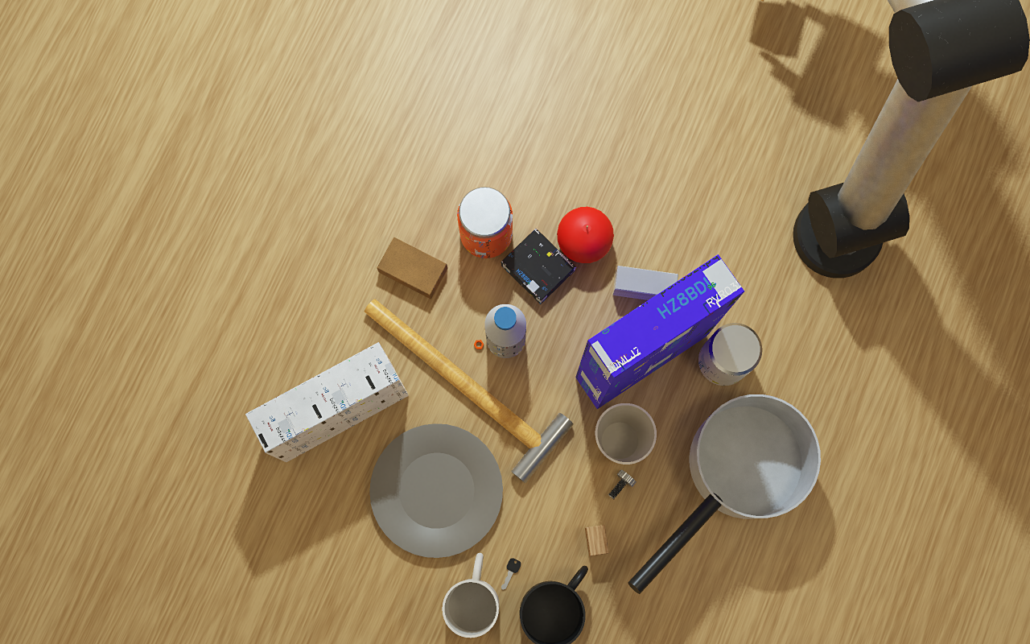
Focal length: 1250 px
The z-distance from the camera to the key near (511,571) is 178 cm.
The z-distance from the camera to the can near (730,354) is 173 cm.
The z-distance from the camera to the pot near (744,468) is 181 cm.
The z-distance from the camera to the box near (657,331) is 153 cm.
